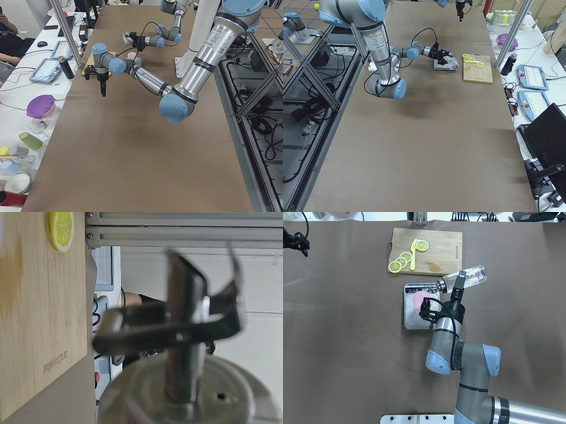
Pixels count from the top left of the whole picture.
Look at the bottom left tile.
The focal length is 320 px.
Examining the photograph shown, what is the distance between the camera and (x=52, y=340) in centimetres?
38.6

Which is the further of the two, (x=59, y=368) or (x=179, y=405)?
(x=59, y=368)

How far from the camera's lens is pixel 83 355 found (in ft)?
1.63

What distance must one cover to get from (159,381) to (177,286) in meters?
0.06

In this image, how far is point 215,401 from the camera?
0.458 feet

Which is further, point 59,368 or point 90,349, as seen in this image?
point 90,349

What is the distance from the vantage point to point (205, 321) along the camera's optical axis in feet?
0.41

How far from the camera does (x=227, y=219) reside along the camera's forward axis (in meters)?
0.49

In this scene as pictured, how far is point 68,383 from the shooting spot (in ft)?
1.59

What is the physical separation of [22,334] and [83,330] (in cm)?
17.8

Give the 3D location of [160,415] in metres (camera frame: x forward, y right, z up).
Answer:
(0.134, 0.008, -0.042)

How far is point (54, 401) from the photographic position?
17.14 inches

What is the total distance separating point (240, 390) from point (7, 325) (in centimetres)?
22.5

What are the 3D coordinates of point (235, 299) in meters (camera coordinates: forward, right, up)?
(0.135, 0.040, 0.008)

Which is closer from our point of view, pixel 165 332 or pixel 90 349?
pixel 165 332

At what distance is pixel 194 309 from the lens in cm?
12.4

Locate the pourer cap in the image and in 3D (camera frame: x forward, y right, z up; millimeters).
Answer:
[193, 408], at (136, 23, -40)

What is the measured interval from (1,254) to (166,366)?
206mm
